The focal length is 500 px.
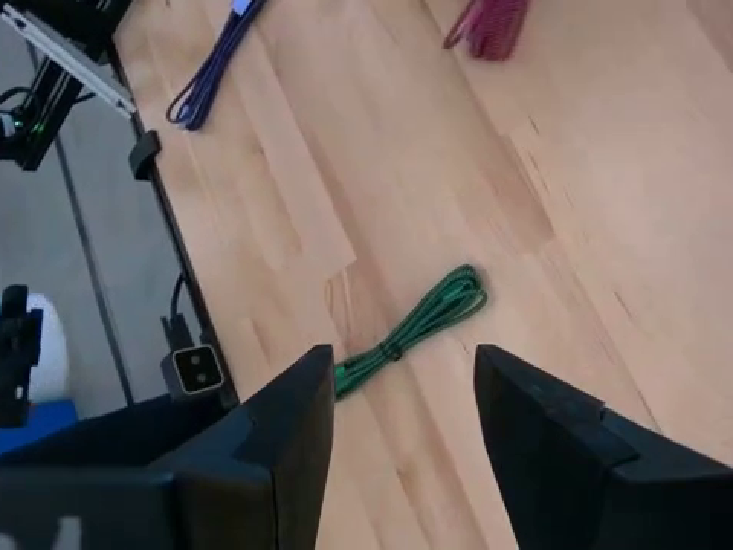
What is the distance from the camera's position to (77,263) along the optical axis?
2.61 metres

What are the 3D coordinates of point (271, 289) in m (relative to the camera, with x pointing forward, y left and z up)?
(0.447, 0.086, -0.013)

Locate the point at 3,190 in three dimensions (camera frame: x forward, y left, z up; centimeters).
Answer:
(321.5, 238.9, 55.9)

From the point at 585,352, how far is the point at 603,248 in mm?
61

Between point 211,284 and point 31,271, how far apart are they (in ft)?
10.29

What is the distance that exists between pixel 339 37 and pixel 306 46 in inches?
1.42

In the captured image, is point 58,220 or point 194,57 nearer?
point 194,57

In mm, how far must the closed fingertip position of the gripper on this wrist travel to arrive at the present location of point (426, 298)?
227

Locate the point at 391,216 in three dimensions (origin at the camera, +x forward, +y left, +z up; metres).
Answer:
(0.366, -0.018, 0.043)

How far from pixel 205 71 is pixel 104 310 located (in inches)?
91.23

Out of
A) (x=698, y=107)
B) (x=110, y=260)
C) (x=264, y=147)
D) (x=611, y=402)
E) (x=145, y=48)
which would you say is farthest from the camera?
(x=110, y=260)

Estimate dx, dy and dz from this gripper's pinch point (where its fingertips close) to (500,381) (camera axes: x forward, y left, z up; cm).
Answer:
(-1.8, -1.5, 0.0)

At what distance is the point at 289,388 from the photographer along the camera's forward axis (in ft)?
0.27

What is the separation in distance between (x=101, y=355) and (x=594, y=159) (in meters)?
2.70

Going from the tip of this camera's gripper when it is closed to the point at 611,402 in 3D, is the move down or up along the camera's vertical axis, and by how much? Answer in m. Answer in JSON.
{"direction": "down", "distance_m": 0.054}

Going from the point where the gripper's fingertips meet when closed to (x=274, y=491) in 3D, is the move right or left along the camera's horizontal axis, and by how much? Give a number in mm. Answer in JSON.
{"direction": "left", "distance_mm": 21}

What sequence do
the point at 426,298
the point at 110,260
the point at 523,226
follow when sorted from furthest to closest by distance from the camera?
the point at 110,260 → the point at 426,298 → the point at 523,226

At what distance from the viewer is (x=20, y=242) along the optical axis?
10.083 feet

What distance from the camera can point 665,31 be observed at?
26.0 centimetres

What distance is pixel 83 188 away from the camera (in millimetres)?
2533

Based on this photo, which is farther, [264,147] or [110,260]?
[110,260]

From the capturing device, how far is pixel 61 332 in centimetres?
277.0

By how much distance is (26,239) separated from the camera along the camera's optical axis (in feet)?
9.86

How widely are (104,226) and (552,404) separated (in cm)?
268.8

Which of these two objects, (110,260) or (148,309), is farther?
(110,260)

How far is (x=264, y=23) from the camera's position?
439 mm

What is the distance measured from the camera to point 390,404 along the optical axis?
1.225 feet
